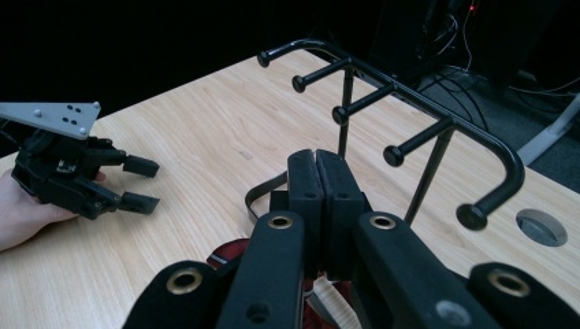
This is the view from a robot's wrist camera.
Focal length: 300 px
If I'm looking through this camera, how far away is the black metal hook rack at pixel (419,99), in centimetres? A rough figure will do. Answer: 19 centimetres
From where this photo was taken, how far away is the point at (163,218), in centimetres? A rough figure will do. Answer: 36 centimetres
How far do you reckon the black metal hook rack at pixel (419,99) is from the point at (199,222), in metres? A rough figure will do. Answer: 0.27 metres
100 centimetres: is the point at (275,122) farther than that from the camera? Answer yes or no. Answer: no
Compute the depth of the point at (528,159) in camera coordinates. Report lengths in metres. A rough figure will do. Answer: 1.23 metres
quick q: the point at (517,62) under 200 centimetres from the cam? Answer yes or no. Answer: yes
